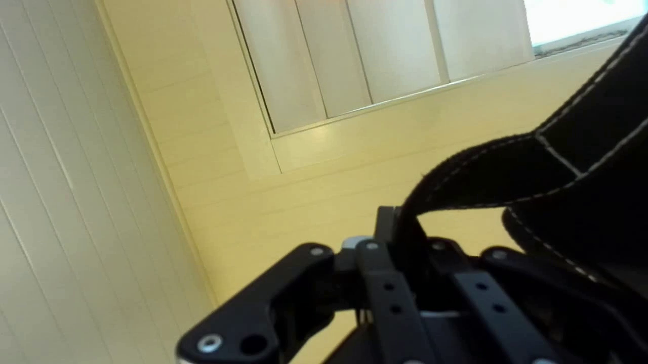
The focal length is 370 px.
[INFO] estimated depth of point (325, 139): 110.3 cm
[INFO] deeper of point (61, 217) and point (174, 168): Point (174, 168)
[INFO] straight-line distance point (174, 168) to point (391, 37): 76.0 cm
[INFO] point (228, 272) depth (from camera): 123.0 cm
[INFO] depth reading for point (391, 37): 104.3 cm
